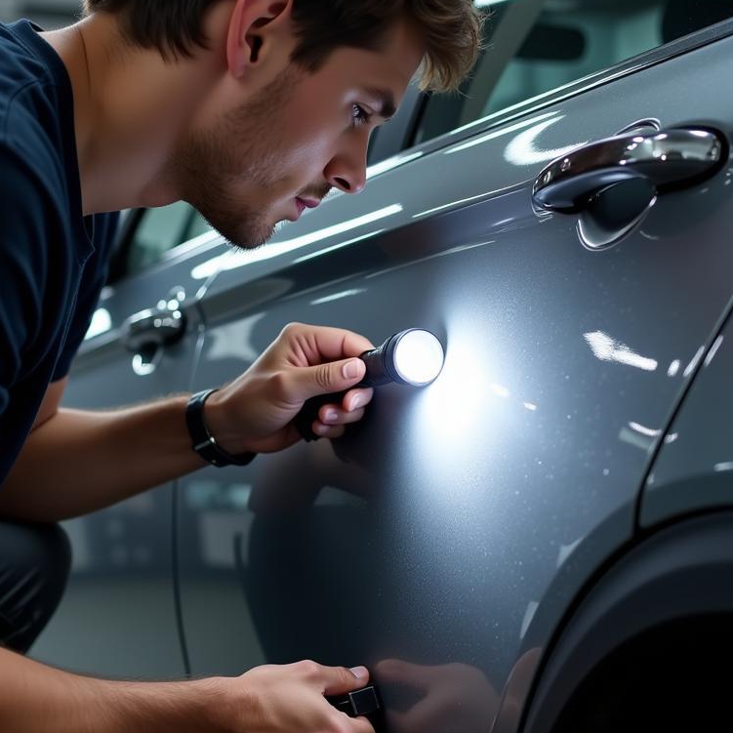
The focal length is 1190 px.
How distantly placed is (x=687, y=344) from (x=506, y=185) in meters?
0.29

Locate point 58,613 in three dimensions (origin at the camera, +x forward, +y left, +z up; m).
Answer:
(2.00, 0.52, -0.42)

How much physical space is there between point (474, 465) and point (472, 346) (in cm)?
10

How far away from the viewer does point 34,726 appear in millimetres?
1010

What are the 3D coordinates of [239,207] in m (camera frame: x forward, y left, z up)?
(1.26, 0.14, 0.17)

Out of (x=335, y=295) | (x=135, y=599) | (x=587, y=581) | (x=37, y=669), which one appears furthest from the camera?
(x=135, y=599)

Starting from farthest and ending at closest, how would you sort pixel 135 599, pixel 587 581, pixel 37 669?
pixel 135 599 > pixel 37 669 > pixel 587 581

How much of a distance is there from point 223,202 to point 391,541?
1.36 ft

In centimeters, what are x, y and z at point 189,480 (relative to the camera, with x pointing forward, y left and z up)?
(152, 23, -15)

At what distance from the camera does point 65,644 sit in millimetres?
1954

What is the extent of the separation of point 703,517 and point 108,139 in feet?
2.36

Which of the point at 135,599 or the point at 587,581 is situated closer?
the point at 587,581

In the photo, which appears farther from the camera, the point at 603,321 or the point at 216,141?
the point at 216,141

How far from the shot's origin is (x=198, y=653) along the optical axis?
147cm

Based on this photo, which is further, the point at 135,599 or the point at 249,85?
the point at 135,599

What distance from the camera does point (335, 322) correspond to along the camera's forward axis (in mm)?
1268

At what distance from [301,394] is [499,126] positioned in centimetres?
34

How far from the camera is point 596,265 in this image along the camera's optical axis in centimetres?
89

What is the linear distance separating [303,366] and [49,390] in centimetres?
49

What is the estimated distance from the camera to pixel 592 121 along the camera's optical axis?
978 mm

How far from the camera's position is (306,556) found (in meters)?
1.22

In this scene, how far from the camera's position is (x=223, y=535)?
1.42 meters

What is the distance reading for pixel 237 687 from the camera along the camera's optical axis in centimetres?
109
